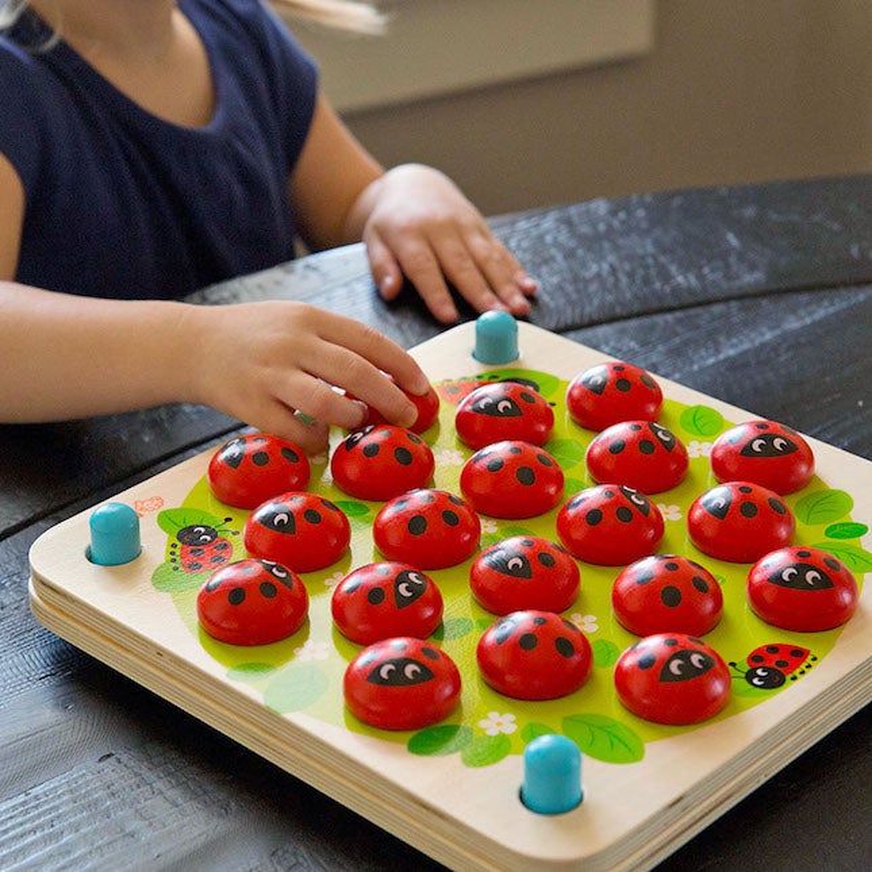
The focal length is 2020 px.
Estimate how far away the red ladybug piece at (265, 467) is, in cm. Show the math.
Opposite edges: (208, 471), (310, 471)
Physical size: about 4.6 cm
Size in pixels = 310 - 208 = 102 px
Depth = focal length * physical size / size in pixels = 2020 * 4.6 / 102 = 91.1 cm
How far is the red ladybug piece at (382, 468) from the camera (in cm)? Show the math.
Opposite edges: (330, 463), (435, 463)
Physical size: about 4.7 cm
Size in pixels = 435 - 330 = 105 px
Depth = focal length * physical size / size in pixels = 2020 * 4.7 / 105 = 90.4 cm
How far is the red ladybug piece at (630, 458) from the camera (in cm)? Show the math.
Opposite edges: (585, 458), (688, 458)
Physical size: about 4.7 cm
Size in pixels = 688 - 585 = 103 px
Depth = focal length * physical size / size in pixels = 2020 * 4.7 / 103 = 92.2 cm
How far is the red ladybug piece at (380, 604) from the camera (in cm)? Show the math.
Opposite edges: (331, 604), (443, 604)
Physical size: about 4.5 cm
Size in pixels = 443 - 331 = 112 px
Depth = focal length * physical size / size in pixels = 2020 * 4.5 / 112 = 81.2 cm
